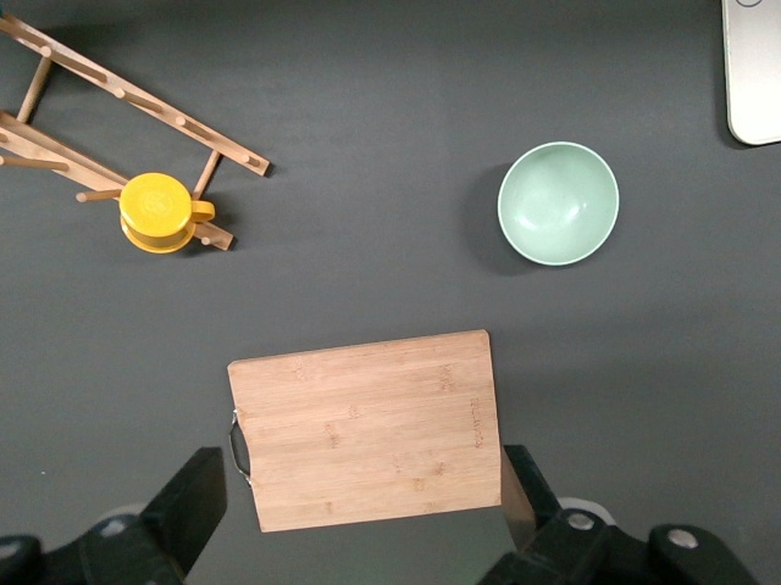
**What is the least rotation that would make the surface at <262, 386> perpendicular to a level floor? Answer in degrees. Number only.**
90

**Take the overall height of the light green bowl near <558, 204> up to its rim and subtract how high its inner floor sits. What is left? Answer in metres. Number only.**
0.037

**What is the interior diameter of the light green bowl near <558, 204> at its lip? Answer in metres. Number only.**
0.123

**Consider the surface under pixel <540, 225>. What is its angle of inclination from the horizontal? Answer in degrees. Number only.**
8

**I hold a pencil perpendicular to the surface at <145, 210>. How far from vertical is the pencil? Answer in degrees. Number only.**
27

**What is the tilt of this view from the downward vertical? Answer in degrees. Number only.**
9

